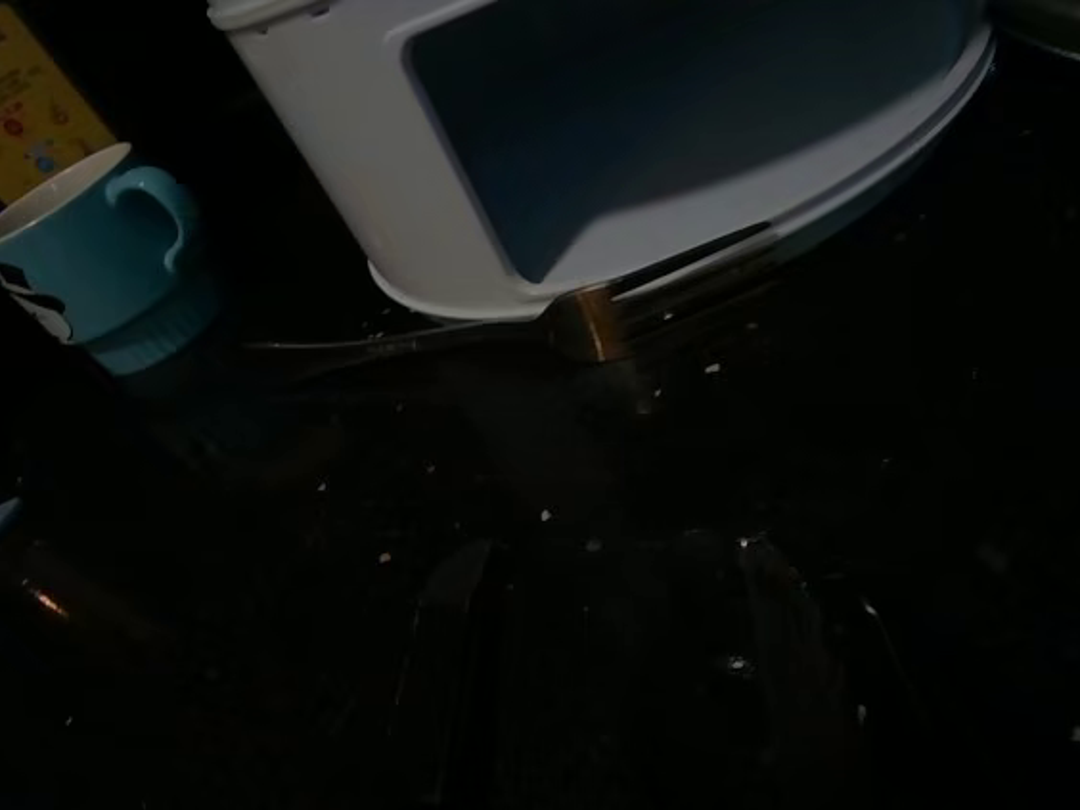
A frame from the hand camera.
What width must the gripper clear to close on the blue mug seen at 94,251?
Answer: 10.4 centimeters.
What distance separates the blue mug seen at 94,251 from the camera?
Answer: 32.7 centimeters.
